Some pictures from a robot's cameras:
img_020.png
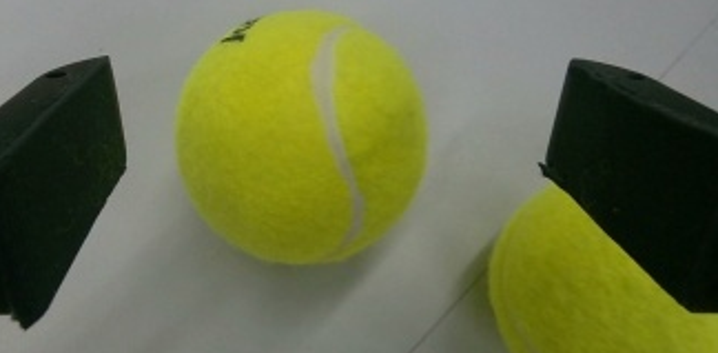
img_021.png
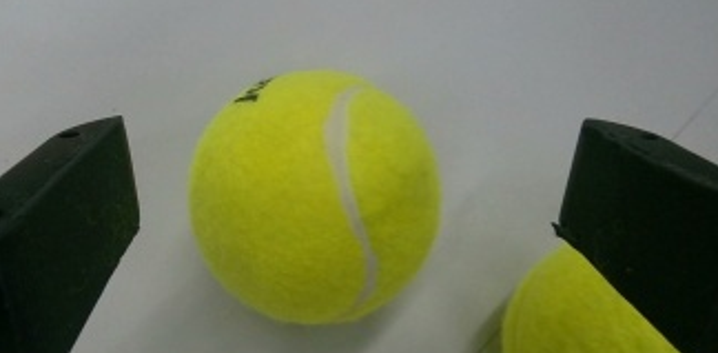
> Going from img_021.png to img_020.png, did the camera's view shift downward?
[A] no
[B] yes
B
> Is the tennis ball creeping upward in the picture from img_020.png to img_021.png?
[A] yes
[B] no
B
